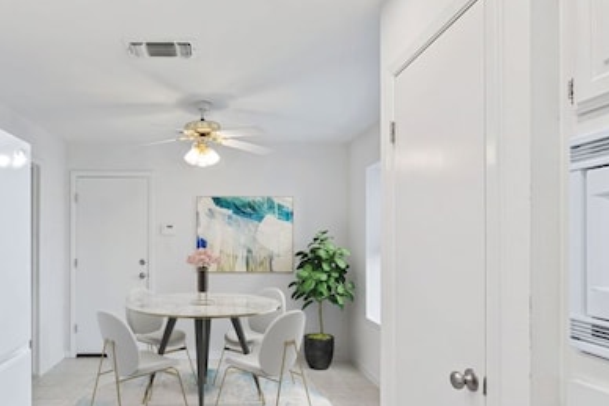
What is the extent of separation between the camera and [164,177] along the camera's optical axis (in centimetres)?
484

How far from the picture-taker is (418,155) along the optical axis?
1.79m

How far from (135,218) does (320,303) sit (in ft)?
7.22

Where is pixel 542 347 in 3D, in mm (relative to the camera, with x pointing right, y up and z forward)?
(544, -345, 1154)

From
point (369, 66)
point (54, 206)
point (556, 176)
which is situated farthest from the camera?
point (54, 206)

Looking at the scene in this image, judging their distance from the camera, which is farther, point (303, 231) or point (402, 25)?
point (303, 231)

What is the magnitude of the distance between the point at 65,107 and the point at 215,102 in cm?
124

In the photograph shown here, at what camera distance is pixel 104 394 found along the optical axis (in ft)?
11.3

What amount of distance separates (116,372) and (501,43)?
8.46 feet

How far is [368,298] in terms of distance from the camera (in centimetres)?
454

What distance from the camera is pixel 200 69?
9.29ft

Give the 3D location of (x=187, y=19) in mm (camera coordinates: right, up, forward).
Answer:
(-581, 885, 2218)

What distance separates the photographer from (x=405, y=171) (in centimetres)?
189

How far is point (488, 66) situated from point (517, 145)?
0.84ft

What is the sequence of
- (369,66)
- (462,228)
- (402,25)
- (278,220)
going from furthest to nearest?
(278,220)
(369,66)
(402,25)
(462,228)

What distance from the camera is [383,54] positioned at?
7.16 feet

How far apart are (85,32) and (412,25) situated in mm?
1572

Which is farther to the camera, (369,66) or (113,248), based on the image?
(113,248)

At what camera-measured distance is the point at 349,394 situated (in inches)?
151

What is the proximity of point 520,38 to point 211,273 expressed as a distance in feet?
13.5

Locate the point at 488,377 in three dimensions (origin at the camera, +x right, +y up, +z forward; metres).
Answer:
(0.49, -0.48, 1.31)

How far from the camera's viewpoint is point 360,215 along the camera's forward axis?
478 cm

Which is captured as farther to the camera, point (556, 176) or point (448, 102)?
point (448, 102)
